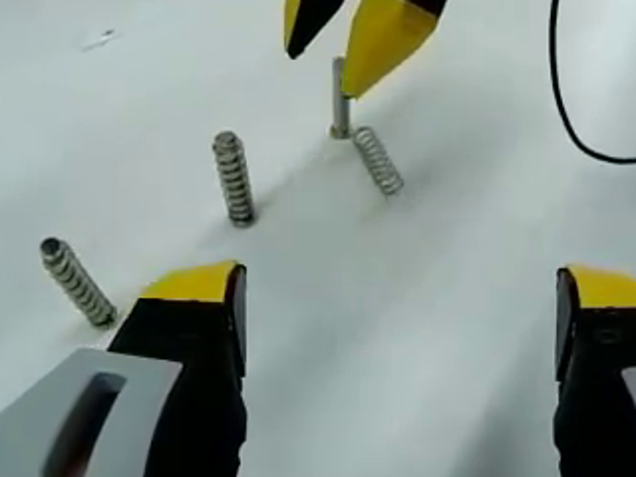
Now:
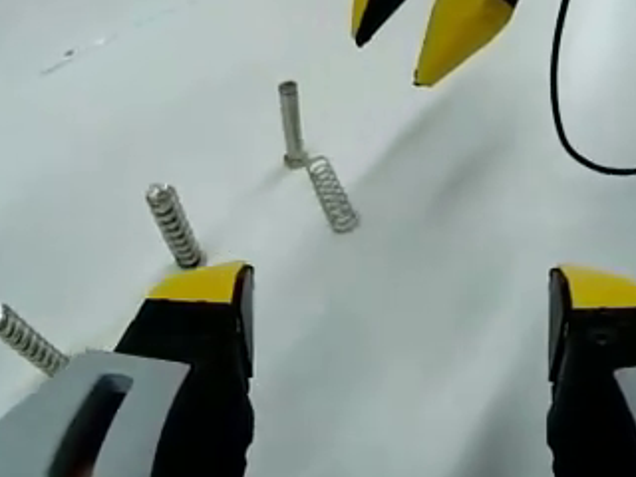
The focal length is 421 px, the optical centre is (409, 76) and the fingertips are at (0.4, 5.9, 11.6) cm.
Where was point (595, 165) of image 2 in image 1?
[607, 154]
